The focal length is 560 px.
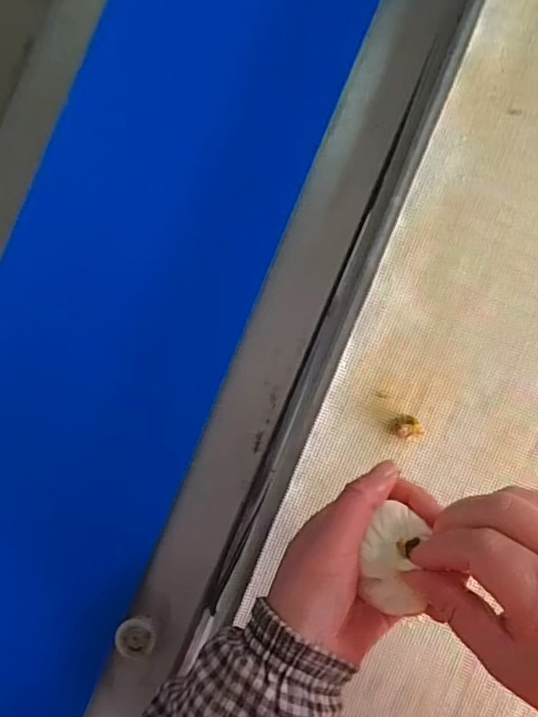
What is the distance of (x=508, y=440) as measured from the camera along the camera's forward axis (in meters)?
0.37

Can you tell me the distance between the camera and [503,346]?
1.238 ft

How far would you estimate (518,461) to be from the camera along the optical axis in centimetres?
36.4

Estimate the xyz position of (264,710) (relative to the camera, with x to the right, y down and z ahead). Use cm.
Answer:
(-0.2, 16.1, 23.5)

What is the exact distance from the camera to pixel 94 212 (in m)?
0.54

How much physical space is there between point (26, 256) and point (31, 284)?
24 millimetres

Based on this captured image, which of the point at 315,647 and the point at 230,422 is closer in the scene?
the point at 315,647

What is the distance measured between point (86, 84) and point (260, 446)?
325 millimetres

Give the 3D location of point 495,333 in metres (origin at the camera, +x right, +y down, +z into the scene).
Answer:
(0.154, -0.014, 0.379)

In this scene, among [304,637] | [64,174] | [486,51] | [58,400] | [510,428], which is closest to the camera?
[304,637]

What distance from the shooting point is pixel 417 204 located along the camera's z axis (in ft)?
1.29

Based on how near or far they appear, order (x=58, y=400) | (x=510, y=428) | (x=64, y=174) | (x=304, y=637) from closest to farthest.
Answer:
(x=304, y=637) < (x=510, y=428) < (x=64, y=174) < (x=58, y=400)

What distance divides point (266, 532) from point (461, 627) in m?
0.16

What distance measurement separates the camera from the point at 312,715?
24.4 cm

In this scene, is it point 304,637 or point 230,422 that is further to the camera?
point 230,422

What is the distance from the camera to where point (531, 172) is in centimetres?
39.5

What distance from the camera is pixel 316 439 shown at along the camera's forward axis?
1.218 feet

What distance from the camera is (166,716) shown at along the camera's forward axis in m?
0.27

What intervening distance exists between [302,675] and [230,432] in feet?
0.69

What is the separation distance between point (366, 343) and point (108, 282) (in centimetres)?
29.9

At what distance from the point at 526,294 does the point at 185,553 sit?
31.2 centimetres

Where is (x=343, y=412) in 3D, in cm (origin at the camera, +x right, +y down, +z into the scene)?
(5.1, 3.9, 37.5)

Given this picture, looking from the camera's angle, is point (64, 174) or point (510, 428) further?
point (64, 174)
